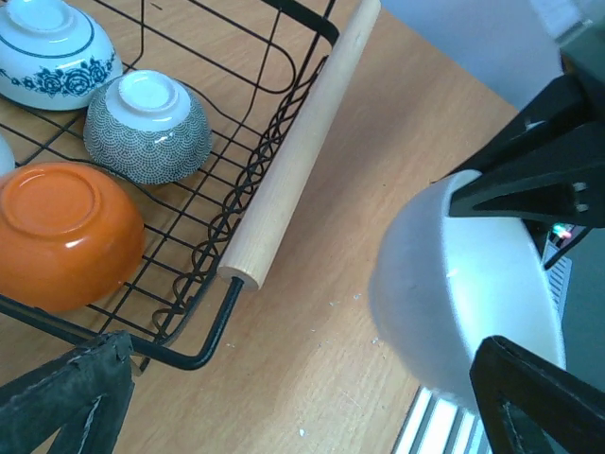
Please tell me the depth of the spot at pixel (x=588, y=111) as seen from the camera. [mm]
about 161 millimeters
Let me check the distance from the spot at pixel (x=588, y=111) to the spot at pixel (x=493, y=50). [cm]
about 63 centimeters
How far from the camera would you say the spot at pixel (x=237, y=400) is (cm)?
about 29 centimeters
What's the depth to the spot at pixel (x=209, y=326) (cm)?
about 31 centimeters
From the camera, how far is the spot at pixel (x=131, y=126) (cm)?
about 31 centimeters
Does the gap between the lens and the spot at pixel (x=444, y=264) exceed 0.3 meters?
no
